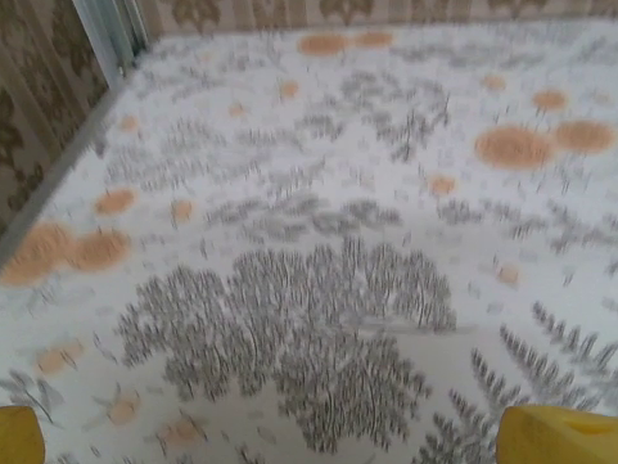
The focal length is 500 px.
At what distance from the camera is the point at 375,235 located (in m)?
0.260

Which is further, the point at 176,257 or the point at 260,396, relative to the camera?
the point at 176,257

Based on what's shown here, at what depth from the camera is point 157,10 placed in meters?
0.469

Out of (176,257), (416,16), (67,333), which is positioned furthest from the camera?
(416,16)

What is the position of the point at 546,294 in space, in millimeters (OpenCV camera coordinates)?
(105, 28, 227)

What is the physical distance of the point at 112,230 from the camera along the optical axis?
280 mm

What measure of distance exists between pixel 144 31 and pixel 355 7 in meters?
0.205

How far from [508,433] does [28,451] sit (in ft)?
0.288

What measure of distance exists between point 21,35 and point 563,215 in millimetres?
391

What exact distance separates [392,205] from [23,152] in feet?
0.951

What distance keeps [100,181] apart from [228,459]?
0.655 ft

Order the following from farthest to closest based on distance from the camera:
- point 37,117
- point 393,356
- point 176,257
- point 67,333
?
point 37,117 > point 176,257 > point 67,333 > point 393,356

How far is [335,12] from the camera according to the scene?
450 mm

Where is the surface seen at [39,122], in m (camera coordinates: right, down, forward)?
(-0.218, -0.088, 0.392)

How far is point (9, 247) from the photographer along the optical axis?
1.131ft

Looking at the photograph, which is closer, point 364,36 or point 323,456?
point 323,456

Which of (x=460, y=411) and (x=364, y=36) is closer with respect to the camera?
(x=460, y=411)

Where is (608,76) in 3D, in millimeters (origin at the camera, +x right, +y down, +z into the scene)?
(193, -100, 336)

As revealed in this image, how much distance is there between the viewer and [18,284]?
0.259 metres

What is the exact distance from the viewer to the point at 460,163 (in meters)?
0.292

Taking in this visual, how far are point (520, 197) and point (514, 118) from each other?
70 millimetres

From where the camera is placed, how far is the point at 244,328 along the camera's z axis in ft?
0.749

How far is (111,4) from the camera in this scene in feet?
1.444
